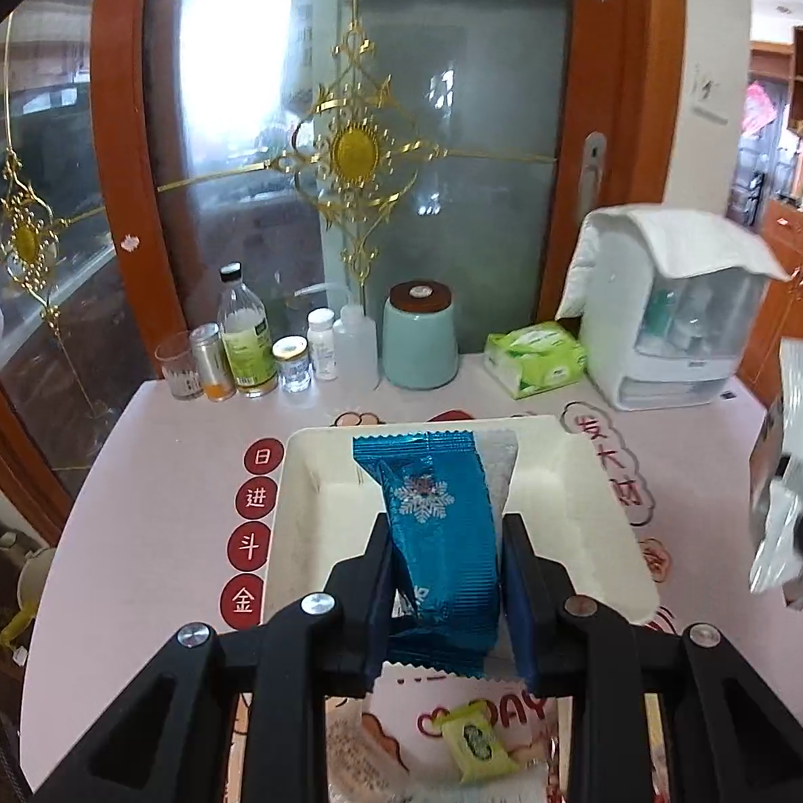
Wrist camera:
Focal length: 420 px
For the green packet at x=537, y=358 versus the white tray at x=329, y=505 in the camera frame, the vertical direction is up.
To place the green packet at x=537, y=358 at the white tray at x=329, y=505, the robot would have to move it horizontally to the left in the image.
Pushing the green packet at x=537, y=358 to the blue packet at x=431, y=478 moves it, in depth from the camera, closer
